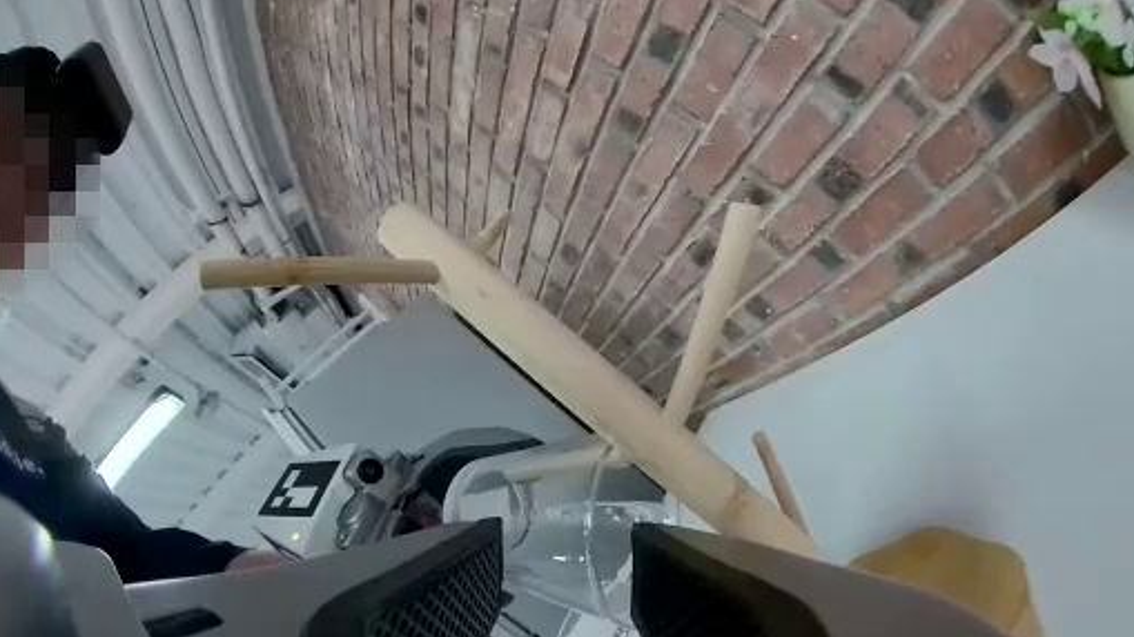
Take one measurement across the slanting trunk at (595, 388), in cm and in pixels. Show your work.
Real size ≈ 1.9 cm
Endpoints: (575, 413), (614, 367)
Apparent size = √((614 - 575)² + (413 - 367)²) = 60 px
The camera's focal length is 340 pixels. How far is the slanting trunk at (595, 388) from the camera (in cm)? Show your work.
Distance from the camera = focal length · real size / apparent size = 340 · 1.9 / 60 = 10.8 cm
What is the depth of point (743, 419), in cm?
50.8
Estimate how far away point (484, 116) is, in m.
0.486
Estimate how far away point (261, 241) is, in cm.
126.9
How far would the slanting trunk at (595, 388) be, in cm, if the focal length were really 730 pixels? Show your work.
Distance from the camera = focal length · real size / apparent size = 730 · 1.9 / 60 = 23.1 cm
